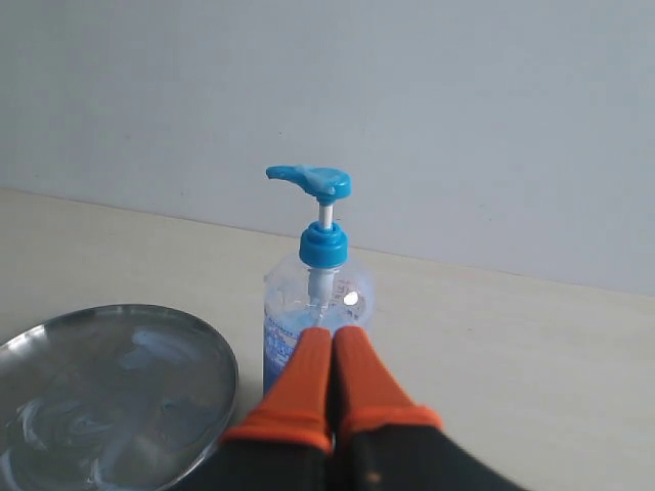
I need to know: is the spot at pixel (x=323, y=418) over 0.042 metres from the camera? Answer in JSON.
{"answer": true}
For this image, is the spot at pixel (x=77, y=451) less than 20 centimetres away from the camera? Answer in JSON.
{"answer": false}
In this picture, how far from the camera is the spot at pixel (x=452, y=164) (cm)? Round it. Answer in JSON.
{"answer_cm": 66}
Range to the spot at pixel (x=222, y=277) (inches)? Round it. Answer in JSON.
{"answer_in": 26}
